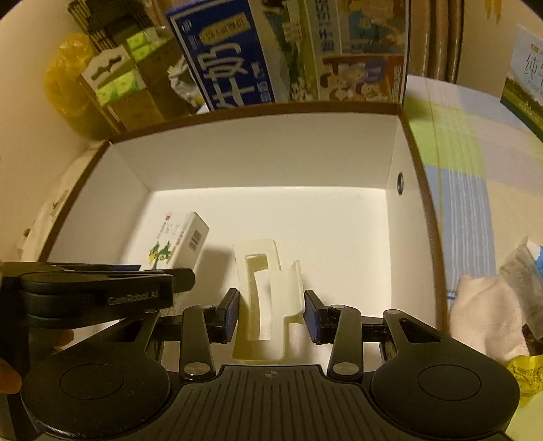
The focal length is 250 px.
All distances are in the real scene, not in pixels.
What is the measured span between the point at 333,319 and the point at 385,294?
5.79 inches

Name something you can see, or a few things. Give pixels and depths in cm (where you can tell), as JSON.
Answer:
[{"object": "yellow wrapper", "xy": [523, 379]}, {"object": "striped cloth", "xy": [468, 169], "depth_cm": 26.5}, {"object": "tall blue-and-picture carton", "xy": [237, 68], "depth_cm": 26.4}, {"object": "medicine box", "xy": [176, 244], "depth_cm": 19.9}, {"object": "white towel", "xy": [485, 315]}]

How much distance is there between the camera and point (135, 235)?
1.068ft

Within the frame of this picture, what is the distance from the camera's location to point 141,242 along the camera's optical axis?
318mm

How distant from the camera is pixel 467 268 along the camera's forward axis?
0.684 feet

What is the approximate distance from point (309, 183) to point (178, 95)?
105.1 centimetres

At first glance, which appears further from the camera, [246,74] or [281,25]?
[246,74]

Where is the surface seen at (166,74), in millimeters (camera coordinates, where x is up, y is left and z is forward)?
(722, 470, 907)

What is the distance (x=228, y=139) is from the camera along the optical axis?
252mm

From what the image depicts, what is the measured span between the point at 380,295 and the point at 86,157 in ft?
5.228

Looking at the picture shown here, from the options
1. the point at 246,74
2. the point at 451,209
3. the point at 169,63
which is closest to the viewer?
the point at 451,209

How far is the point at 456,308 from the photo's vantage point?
0.183m

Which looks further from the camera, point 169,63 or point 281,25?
point 169,63

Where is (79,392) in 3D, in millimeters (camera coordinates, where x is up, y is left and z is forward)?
(-37, 45, 38)

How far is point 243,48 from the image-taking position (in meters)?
0.239

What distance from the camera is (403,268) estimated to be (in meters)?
0.187

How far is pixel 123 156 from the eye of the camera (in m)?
0.294

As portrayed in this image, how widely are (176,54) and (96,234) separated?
3.663 ft
